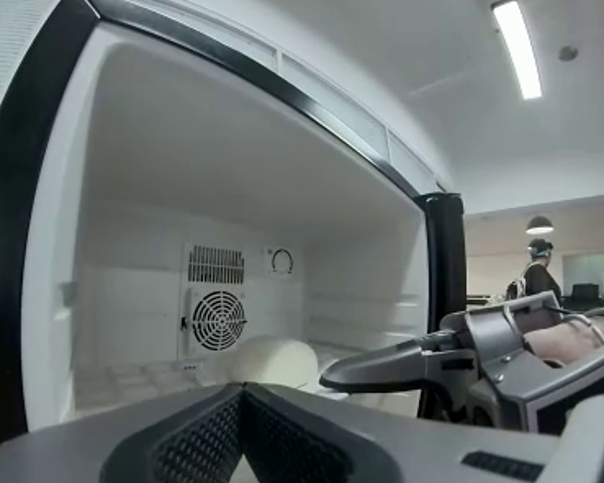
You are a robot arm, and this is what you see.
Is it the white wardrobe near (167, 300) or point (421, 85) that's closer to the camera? not in view
How far is point (177, 202) from where the picture was taken? In centimetres, please. A rough figure will do. Just the number. 25
Estimate how far from the lens point (229, 161) is. In centimetres, please. A rough figure will do. Just the number. 18
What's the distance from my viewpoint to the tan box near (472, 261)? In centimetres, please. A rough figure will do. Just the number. not found
